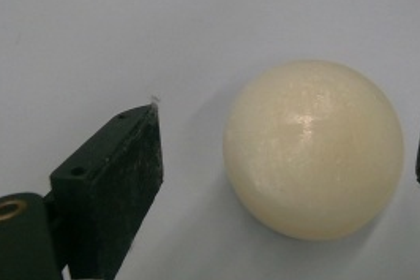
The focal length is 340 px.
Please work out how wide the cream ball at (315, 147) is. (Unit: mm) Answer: ~64 millimeters
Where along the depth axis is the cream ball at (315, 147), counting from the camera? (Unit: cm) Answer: ~11.6 centimeters
